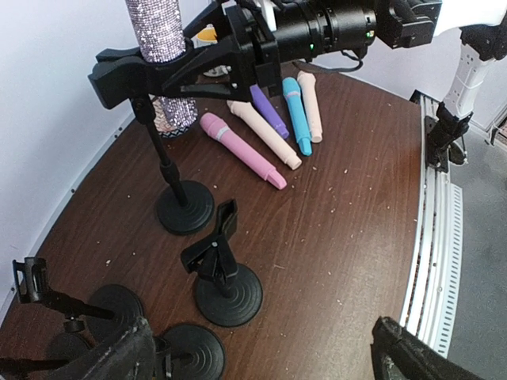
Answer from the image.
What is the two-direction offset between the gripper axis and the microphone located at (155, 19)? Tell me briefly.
Move 8.4 centimeters left and 14.5 centimeters up.
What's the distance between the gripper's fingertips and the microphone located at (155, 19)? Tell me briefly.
The fingertips are 22.1 centimeters from the microphone located at (155, 19).
